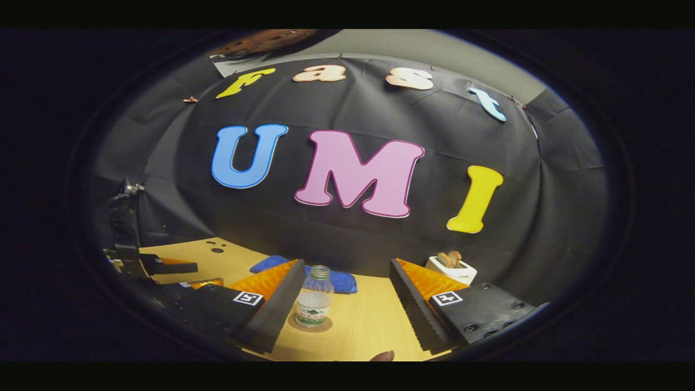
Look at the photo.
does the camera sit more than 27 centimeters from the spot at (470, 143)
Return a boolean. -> True
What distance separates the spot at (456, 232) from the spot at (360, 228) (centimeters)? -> 42.2 centimeters
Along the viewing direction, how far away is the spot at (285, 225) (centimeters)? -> 70.8 centimeters
